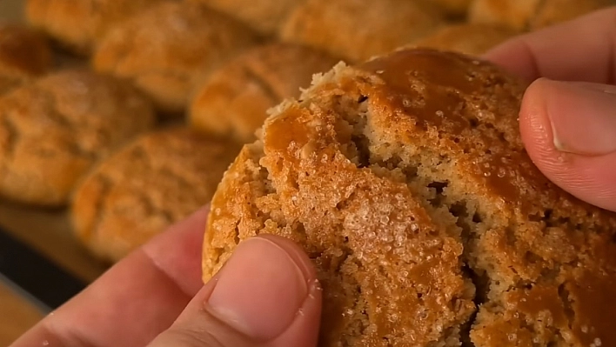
The distance from the camera to the golden brown cookie at (147, 189) is 416 millimeters.
The physical length of the golden brown cookie at (147, 189) comes to roughly 68 millimeters.
